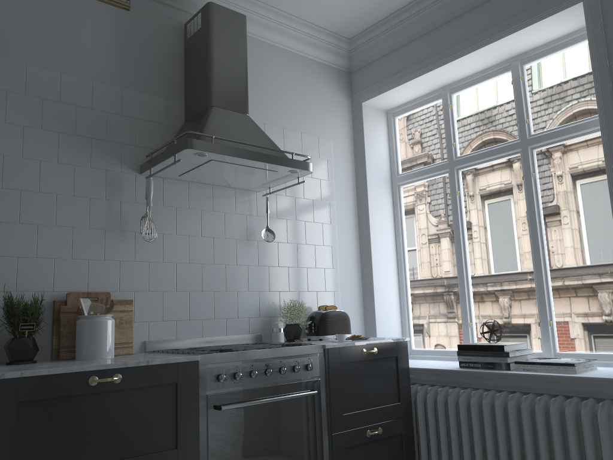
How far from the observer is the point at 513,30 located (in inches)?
130

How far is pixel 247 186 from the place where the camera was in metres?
3.43

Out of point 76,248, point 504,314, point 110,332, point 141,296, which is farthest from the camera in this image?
point 504,314

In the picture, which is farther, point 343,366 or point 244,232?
point 244,232

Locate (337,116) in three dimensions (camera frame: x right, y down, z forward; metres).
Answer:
(0.25, -0.90, 4.20)

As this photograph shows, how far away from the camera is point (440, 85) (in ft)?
13.1

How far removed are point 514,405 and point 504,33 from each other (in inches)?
88.1

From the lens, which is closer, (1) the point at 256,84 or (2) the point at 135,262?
(2) the point at 135,262

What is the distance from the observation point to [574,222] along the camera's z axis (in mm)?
3259

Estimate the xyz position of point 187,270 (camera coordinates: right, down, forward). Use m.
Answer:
(-0.70, 0.24, 3.15)

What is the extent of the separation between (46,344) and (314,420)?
141cm

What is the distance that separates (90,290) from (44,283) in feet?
0.74

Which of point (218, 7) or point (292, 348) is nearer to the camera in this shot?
point (292, 348)

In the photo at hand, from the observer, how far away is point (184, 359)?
2.39 metres

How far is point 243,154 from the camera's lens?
284 centimetres

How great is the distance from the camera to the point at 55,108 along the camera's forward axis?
280 centimetres

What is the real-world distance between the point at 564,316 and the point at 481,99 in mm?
1609

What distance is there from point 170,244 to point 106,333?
72cm

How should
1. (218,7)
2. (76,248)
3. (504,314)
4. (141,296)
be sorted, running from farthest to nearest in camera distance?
(504,314), (218,7), (141,296), (76,248)

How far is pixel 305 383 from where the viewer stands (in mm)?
2818

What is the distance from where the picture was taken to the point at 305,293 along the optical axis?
12.2 ft

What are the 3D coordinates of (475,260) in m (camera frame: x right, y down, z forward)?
(1.20, 0.21, 3.77)

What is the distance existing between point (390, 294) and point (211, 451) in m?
2.10
